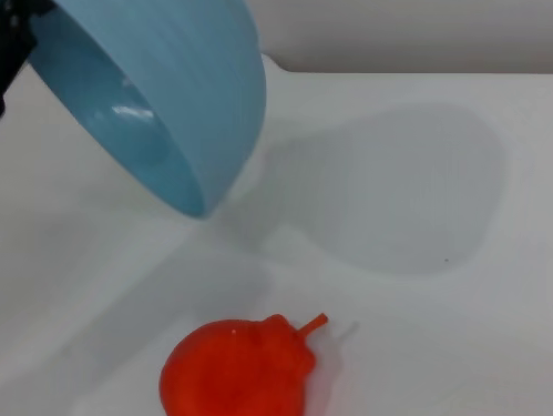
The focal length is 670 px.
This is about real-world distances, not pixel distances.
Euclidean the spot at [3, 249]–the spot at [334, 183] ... 334 mm
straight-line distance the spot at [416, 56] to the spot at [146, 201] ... 253 mm
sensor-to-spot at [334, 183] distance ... 479 mm
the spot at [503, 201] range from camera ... 407 mm
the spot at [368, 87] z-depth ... 530 mm
